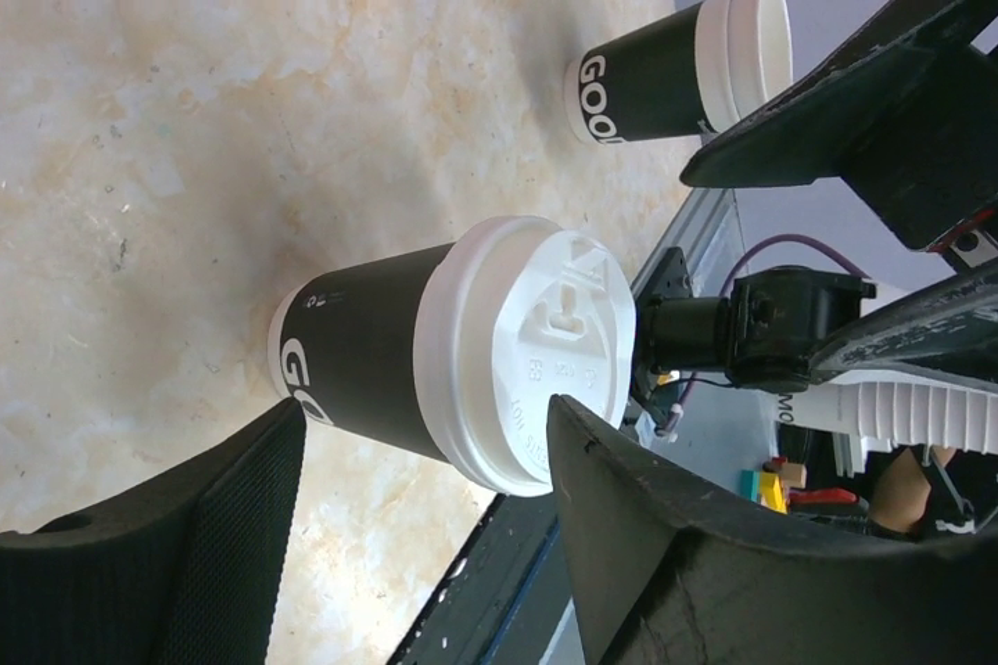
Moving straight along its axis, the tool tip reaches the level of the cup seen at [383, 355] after 3.1cm.
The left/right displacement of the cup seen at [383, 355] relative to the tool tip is 1.3cm to the left.
